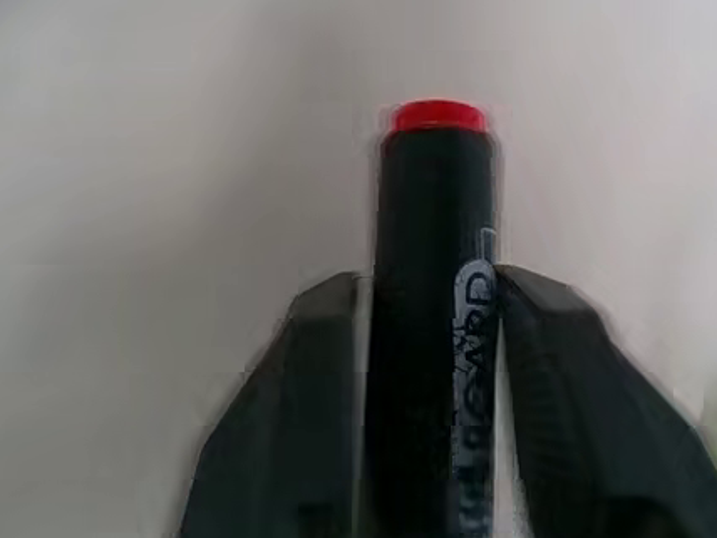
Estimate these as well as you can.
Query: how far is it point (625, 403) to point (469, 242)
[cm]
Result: It's about 3.5 cm.
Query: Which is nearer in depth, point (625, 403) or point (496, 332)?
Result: It looks like point (625, 403) is nearer.
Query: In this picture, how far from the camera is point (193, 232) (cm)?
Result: Around 13.0 cm.
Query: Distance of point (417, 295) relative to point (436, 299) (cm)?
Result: Around 0.3 cm, point to point.
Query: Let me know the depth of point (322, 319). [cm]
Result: 8.1 cm.
